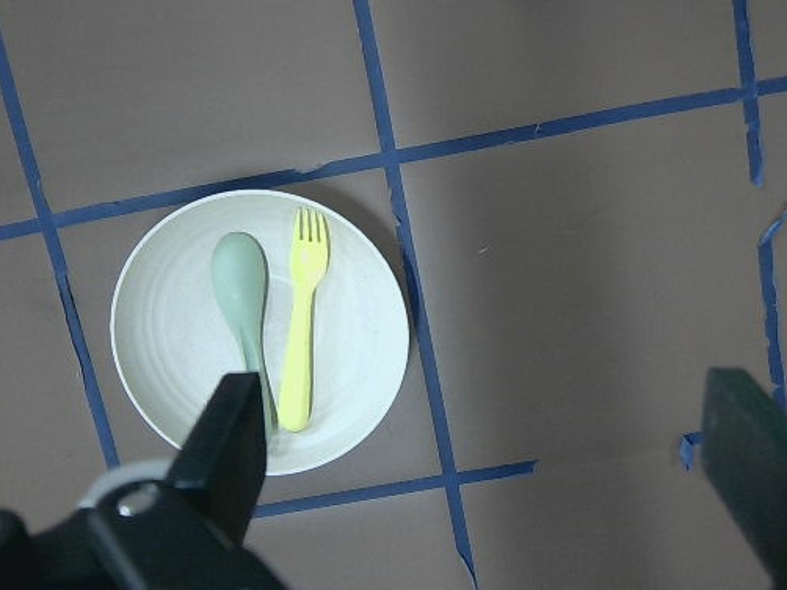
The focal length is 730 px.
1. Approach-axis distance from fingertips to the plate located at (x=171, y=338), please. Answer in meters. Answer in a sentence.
The forward offset of the plate located at (x=171, y=338) from the gripper's fingertips along the tool axis is 0.330 m.
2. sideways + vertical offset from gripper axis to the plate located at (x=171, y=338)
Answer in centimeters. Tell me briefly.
You'd move 19.9 cm left and 12.1 cm down.
